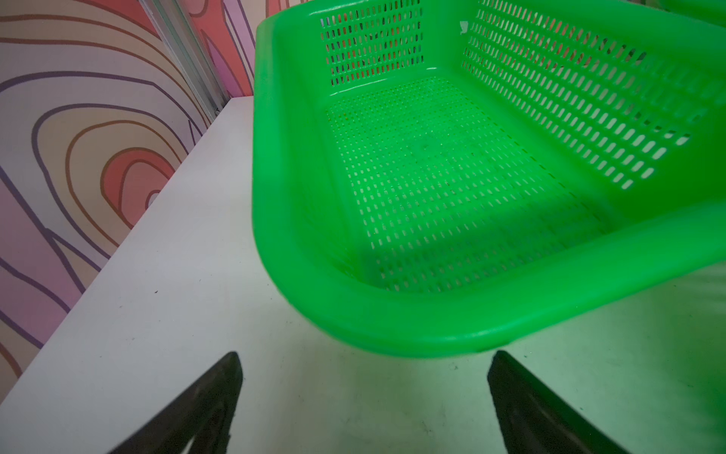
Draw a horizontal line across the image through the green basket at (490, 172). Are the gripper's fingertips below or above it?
below
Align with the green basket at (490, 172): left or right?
right
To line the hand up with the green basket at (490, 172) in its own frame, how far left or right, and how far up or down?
right 4.5 in, up 0.9 in
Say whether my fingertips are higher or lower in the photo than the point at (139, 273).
lower
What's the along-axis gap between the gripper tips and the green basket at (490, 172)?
6.3 in
